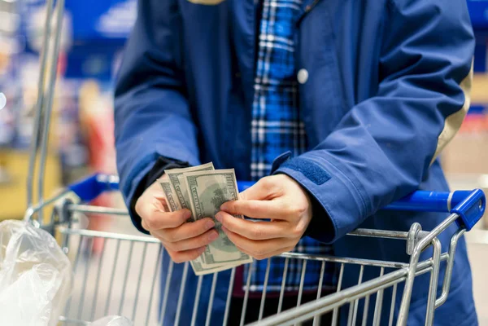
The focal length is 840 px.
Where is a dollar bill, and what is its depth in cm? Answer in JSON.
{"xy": [209, 206], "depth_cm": 120.1}
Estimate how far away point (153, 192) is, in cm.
126.6
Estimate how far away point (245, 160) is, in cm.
144.5
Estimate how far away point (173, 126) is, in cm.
139.4
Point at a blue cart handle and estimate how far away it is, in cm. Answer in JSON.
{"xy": [410, 204], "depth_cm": 125.4}
